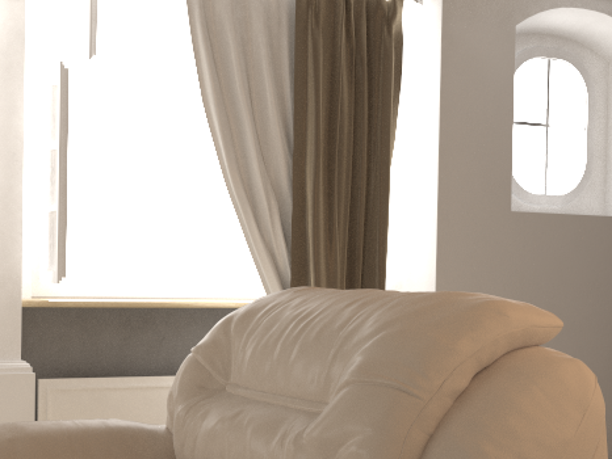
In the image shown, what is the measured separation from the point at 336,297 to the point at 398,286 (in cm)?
297

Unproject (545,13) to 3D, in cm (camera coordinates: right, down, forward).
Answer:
(112, -101, 566)

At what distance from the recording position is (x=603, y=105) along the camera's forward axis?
6.09m

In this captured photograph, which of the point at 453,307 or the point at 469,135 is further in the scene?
the point at 469,135

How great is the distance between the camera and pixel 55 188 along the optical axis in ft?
16.7

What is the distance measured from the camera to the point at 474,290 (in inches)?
211

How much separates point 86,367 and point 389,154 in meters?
1.71

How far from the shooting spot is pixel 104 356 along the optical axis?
542 centimetres

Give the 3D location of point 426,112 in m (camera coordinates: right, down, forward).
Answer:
(0.54, -0.53, 5.39)

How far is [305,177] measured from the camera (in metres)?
5.07

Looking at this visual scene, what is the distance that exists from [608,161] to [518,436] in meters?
4.27

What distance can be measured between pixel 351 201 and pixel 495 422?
3.21 m

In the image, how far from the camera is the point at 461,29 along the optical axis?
5.36m

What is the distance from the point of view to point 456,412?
211 centimetres

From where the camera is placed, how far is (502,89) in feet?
17.9

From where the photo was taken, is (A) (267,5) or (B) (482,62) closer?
(A) (267,5)

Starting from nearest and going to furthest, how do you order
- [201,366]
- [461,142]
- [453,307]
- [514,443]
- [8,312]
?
[514,443]
[453,307]
[201,366]
[8,312]
[461,142]

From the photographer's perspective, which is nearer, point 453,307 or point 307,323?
point 453,307

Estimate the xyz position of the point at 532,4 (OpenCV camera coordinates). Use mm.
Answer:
(1042, -1036, 5563)

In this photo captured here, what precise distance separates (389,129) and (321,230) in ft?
1.93

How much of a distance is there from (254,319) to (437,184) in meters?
2.69

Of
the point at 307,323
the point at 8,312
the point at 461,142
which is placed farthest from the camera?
the point at 461,142
